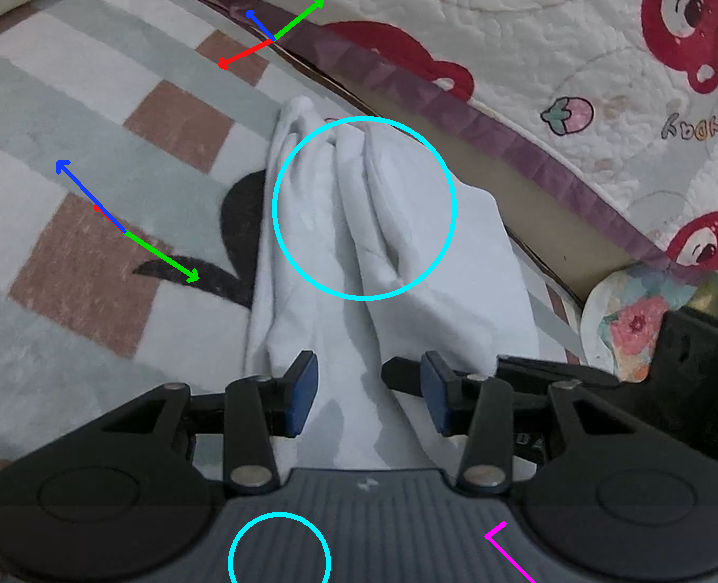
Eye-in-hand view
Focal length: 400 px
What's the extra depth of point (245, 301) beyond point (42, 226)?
Approx. 71 mm
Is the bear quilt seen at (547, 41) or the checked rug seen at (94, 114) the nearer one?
The checked rug
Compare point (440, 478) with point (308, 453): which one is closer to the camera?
Point (440, 478)
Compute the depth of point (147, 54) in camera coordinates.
Approx. 240 mm
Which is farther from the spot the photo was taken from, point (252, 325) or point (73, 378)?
Point (252, 325)
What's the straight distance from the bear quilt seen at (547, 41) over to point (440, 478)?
Approx. 493 mm
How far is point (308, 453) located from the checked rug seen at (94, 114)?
Approx. 236 mm
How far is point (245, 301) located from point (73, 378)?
Approx. 105 mm
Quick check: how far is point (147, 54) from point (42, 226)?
Approx. 183 mm
